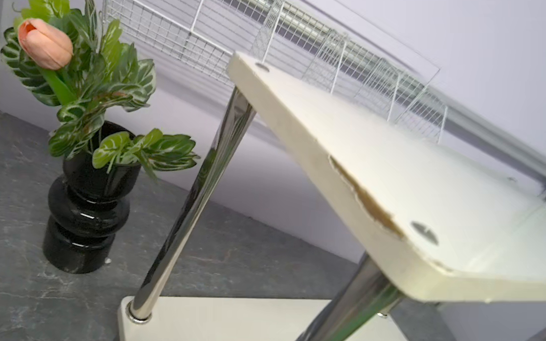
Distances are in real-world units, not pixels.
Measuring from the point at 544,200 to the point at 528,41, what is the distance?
349mm

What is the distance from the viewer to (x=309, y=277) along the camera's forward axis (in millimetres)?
709

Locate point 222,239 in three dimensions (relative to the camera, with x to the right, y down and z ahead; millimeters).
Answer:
(-102, 129, 655)

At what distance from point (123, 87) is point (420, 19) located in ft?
1.77

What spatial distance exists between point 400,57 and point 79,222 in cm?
60.0

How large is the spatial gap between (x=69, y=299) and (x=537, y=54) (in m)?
0.87

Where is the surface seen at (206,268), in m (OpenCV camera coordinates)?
(-0.117, 0.161, 0.565)

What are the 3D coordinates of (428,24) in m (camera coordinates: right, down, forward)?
(0.255, -0.231, 0.668)

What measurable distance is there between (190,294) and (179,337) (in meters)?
0.14

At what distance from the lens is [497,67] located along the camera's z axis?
0.73m

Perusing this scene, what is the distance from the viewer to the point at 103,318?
0.39 meters

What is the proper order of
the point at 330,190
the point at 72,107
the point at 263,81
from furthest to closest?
the point at 72,107 → the point at 263,81 → the point at 330,190

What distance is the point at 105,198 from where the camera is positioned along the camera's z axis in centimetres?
37.1

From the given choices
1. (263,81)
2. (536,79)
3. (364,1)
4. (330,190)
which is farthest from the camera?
(536,79)

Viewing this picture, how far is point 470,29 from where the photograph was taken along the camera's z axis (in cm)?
68.7

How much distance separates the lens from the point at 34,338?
324 mm

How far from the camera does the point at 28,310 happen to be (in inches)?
13.53

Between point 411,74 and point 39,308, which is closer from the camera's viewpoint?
point 39,308

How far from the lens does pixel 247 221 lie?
2.479ft

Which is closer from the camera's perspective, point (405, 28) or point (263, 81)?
point (263, 81)

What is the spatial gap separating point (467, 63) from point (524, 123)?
0.19 meters

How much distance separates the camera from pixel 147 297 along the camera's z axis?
33.0 cm

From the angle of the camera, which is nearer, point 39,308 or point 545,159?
point 39,308
